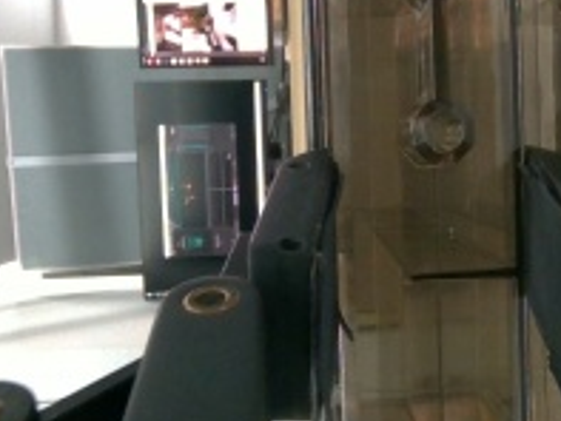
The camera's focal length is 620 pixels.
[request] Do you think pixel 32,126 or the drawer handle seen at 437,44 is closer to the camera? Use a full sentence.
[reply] In the comparison between pixel 32,126 and the drawer handle seen at 437,44, the closer to the camera is the drawer handle seen at 437,44.
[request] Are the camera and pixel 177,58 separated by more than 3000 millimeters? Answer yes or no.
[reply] No
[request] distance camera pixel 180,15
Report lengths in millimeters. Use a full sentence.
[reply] Relative to the camera, pixel 180,15 sits at a depth of 1569 millimeters.
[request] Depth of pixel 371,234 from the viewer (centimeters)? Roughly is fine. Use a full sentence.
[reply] Pixel 371,234 lies at roughly 9 centimeters from the camera.
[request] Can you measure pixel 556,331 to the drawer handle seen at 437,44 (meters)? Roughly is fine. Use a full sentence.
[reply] A string stretched from pixel 556,331 to the drawer handle seen at 437,44 would measure 0.05 meters.
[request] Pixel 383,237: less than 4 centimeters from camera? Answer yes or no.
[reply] No
